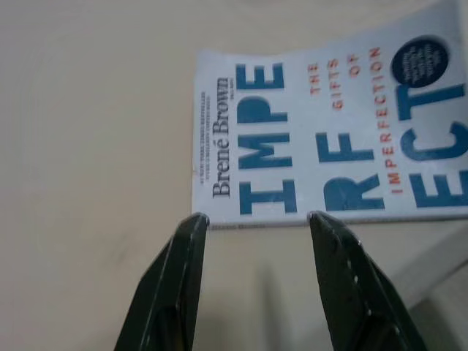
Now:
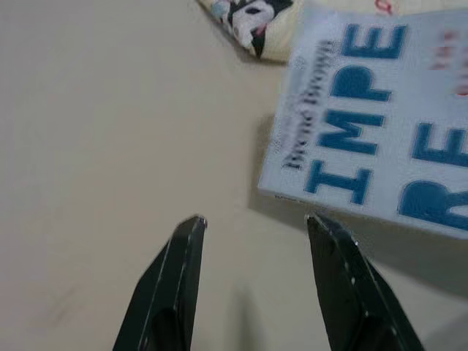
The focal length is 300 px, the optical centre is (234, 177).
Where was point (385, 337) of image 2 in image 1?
on the gripper
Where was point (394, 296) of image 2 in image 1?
on the gripper
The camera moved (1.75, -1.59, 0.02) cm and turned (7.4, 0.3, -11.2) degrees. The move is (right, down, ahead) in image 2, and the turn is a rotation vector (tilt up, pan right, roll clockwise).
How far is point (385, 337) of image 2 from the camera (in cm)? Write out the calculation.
Same point in image 1: it moves with the camera, so can't triangulate
Depth by eye ≈ 6.3 cm
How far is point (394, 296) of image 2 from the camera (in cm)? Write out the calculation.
Same point in image 1: it moves with the camera, so can't triangulate
Depth by eye ≈ 7.0 cm
